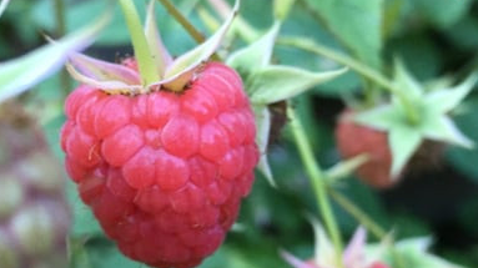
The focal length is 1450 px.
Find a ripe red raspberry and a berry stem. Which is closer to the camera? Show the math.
Ripe red raspberry: at (165, 165), depth ≈ 14.7 cm
Berry stem: at (315, 180), depth ≈ 18.5 cm
Comparison: 14.7 < 18.5
Closer to the camera: ripe red raspberry
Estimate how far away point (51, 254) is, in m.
0.119
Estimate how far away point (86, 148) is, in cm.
14.7
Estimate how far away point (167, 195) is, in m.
0.146
